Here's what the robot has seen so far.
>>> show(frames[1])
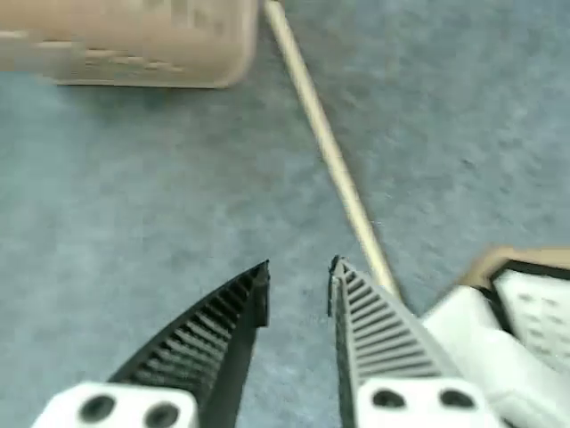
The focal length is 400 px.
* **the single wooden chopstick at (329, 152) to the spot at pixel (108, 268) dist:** 16.5 cm
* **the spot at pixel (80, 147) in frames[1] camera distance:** 25.0 cm
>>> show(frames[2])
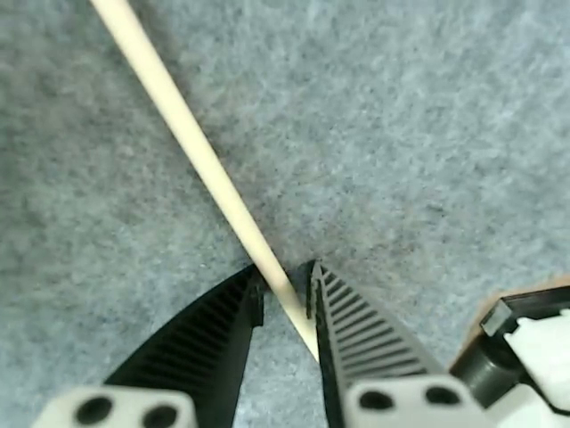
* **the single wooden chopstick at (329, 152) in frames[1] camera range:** 20.0 cm
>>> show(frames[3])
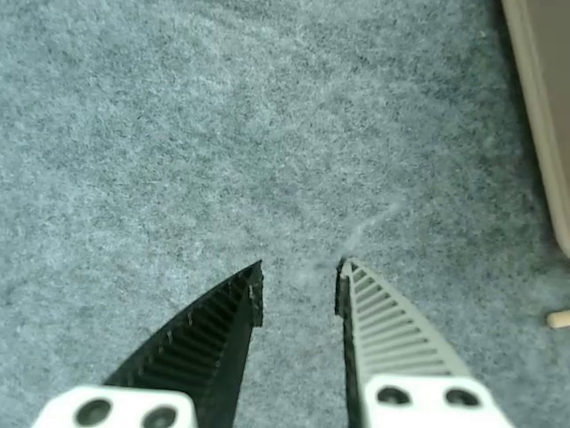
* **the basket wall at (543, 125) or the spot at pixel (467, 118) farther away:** The spot at pixel (467, 118)
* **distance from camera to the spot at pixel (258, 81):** 15.4 cm
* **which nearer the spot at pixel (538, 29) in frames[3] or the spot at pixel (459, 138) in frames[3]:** The spot at pixel (538, 29) in frames[3]
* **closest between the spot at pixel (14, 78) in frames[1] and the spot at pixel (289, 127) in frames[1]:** The spot at pixel (289, 127) in frames[1]
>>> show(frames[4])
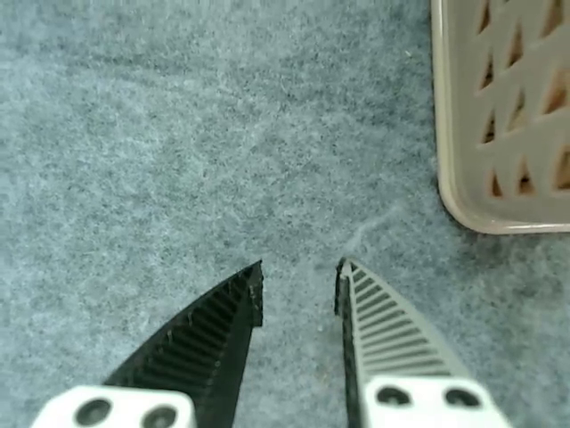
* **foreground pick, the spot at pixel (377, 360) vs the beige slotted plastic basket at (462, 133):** The spot at pixel (377, 360)
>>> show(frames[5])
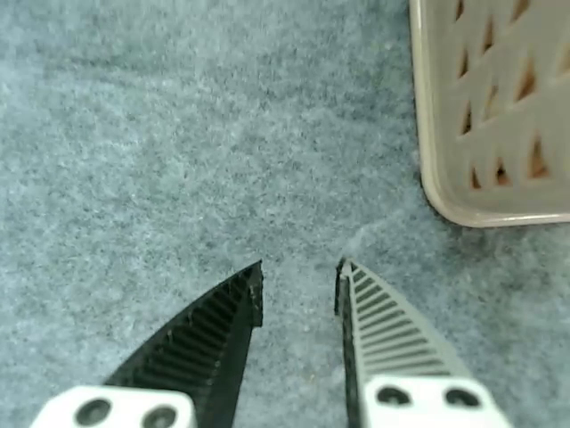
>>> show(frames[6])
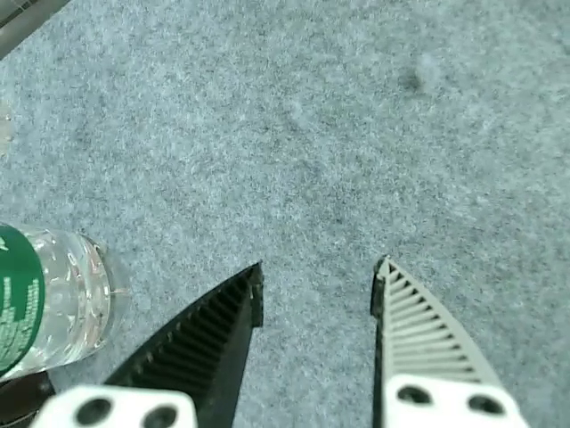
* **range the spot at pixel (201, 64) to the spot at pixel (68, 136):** 8.9 cm
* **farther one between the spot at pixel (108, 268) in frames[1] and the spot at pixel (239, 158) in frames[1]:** The spot at pixel (108, 268) in frames[1]
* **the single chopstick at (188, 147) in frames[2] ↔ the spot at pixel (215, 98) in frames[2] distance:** 1.3 cm
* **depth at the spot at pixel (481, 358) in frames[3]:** 16.1 cm
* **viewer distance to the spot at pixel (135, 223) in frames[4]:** 14.9 cm
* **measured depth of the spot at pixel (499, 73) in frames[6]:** 18.9 cm
